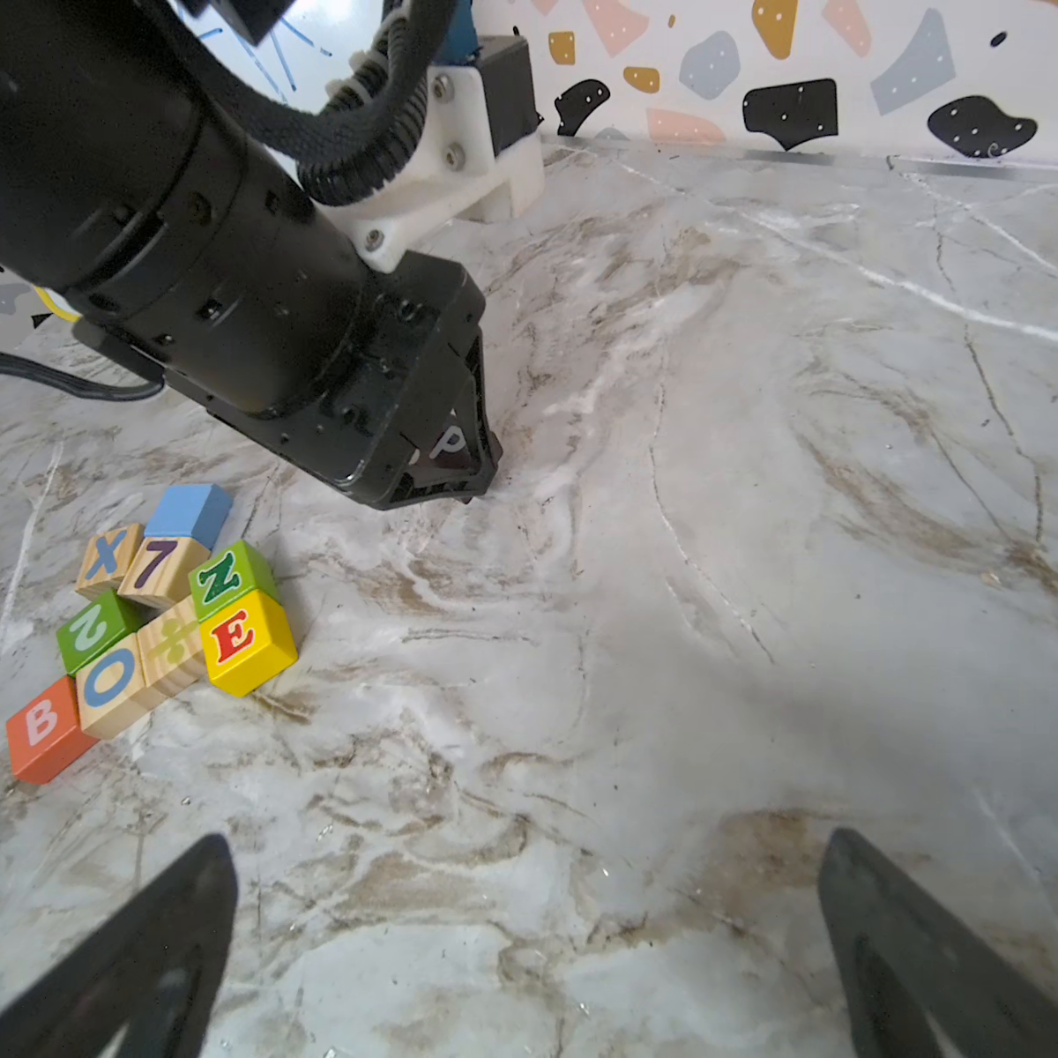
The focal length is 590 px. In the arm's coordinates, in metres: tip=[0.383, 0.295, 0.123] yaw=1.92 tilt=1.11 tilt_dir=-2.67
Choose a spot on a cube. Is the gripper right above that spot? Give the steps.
Cube: pixel (109, 619)
Spot straight below the gripper: (616, 923)
Gap right in the picture ≈ -0.218 m
Gap up in the picture ≈ 0.110 m
Picture right, in the arm's axes = (cos(yaw), sin(yaw)) = (cos(1.92), sin(1.92)) = (-0.342, 0.940)
Picture up, in the arm's axes = (-sin(yaw), cos(yaw)) = (-0.940, -0.342)
Move = gap right × picture right + gap up × picture up = -0.218 × (-0.342, 0.940) + 0.110 × (-0.940, -0.342) = (-0.029, -0.243) m
Target = tip + move = (0.383, 0.295) + (-0.029, -0.243) = (0.354, 0.052) m
Distance to move = √((-0.029)² + (-0.243)²) = 0.245 m
Lined up (within 0.02 m)? 0.245 ≥ 0.02, so no
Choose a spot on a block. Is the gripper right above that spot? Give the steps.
Block: pixel (44, 733)
Spot straight below the gripper: (616, 923)
Gap right in the picture ≈ -0.230 m
Gap up in the picture ≈ 0.064 m
Picture right, in the arm's axes = (cos(yaw), sin(yaw)) = (cos(1.92), sin(1.92)) = (-0.342, 0.940)
Picture up, in the arm's axes = (-sin(yaw), cos(yaw)) = (-0.940, -0.342)
Move = gap right × picture right + gap up × picture up = -0.230 × (-0.342, 0.940) + 0.064 × (-0.940, -0.342) = (0.019, -0.238) m
Target = tip + move = (0.383, 0.295) + (0.019, -0.238) = (0.402, 0.057) m
Distance to move = √(0.019² + (-0.238)²) = 0.239 m
Lined up (within 0.02 m)? 0.239 ≥ 0.02, so no
